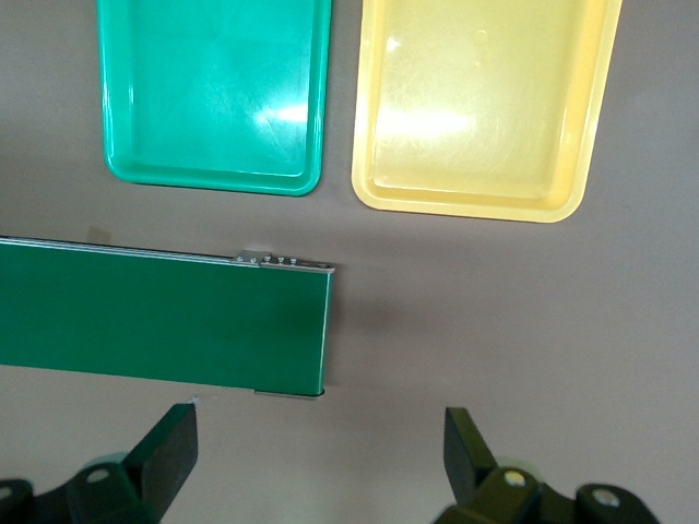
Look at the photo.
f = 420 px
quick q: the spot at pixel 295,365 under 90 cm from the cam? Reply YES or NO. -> YES
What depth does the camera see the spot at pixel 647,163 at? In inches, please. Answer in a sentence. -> The camera sees the spot at pixel 647,163 at a depth of 19.4 in.
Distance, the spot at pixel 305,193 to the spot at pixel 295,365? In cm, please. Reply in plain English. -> Straight-line distance, the spot at pixel 305,193 to the spot at pixel 295,365: 19.9 cm.
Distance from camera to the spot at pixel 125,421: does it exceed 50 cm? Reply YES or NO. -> YES
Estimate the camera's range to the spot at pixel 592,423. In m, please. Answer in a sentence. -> From the lens, the spot at pixel 592,423 is about 0.571 m away.
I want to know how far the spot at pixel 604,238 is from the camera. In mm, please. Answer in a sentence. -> The spot at pixel 604,238 sits 514 mm from the camera.
